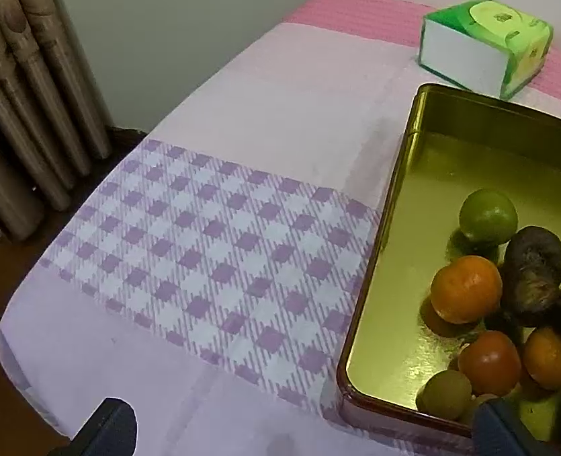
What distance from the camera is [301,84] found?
377 millimetres

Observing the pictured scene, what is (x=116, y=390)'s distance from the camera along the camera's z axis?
0.211 metres

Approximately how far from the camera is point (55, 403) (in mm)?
209

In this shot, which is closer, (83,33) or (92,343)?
(92,343)

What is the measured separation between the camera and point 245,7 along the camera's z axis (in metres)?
0.645

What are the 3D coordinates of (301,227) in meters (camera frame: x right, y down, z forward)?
(0.013, 0.000, 0.267)

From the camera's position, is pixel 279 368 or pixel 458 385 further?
pixel 279 368

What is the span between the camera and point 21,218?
0.934 metres

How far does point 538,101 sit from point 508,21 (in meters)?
0.088

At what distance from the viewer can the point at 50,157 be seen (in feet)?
3.133

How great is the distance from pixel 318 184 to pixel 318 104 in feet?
0.333

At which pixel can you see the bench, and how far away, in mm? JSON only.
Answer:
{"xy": [240, 244], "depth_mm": 265}

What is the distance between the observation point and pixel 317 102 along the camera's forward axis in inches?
13.98

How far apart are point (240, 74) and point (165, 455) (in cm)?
34.3

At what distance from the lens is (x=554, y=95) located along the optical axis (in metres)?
0.361

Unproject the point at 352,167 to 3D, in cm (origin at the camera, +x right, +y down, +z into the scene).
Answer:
(5.2, -4.4, 29.8)

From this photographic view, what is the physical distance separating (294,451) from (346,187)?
0.177m

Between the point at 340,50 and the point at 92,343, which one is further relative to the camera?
the point at 340,50
